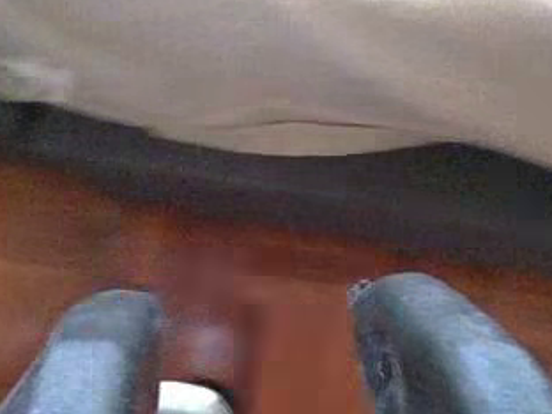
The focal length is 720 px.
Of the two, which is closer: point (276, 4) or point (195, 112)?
point (276, 4)

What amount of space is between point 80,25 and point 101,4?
0.75 inches

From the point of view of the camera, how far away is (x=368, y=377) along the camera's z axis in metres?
0.095

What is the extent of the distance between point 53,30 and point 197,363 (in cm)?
42.7

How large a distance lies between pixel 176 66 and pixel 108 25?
37 mm

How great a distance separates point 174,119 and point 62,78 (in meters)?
0.061

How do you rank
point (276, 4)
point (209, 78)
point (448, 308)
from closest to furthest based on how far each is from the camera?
1. point (448, 308)
2. point (276, 4)
3. point (209, 78)

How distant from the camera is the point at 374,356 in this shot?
3.64 inches

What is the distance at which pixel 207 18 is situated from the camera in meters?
0.294

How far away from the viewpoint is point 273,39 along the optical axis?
0.988 feet

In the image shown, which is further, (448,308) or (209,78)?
(209,78)

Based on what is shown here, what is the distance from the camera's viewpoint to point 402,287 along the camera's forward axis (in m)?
0.092

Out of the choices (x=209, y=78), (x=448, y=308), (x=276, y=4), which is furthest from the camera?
(x=209, y=78)

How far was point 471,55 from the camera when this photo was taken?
308mm

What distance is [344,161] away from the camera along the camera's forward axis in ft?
1.377

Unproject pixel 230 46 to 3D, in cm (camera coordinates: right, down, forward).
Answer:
(-2.1, -6.8, 30.7)

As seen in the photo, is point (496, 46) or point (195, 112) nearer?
point (496, 46)

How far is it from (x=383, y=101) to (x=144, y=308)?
271 millimetres

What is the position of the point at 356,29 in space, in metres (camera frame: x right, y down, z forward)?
(0.032, -0.072, 0.295)

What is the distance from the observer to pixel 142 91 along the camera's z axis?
354 millimetres

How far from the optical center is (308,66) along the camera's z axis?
31.6cm

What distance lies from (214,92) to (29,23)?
0.090 m

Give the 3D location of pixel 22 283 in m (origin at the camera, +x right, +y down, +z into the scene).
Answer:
(-0.245, 0.074, 0.652)
